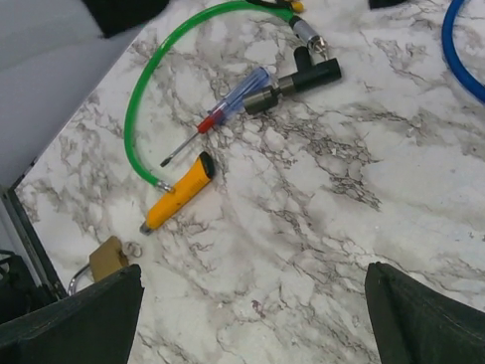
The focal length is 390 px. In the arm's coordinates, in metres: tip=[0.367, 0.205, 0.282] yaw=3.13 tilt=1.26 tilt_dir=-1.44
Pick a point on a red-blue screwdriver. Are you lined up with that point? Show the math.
Red-blue screwdriver: pixel (230, 104)
Spot straight below the gripper: (378, 330)
Offset right in the image ≈ -0.162 m
Offset up in the image ≈ 0.301 m
Image right, in the arm's axes = (cos(yaw), sin(yaw)) = (cos(3.13), sin(3.13)) = (-1.000, 0.012)
Image up, in the arm's axes = (-sin(yaw), cos(yaw)) = (-0.012, -1.000)
Move = offset right × image right + offset up × image up = -0.162 × (-1.000, 0.012) + 0.301 × (-0.012, -1.000) = (0.158, -0.303) m
Goal = tip + move = (0.367, 0.205) + (0.158, -0.303) = (0.525, -0.098) m
Distance to move = √(0.158² + (-0.303)²) = 0.342 m
Lined up (within 0.02 m)? 0.342 ≥ 0.02, so no
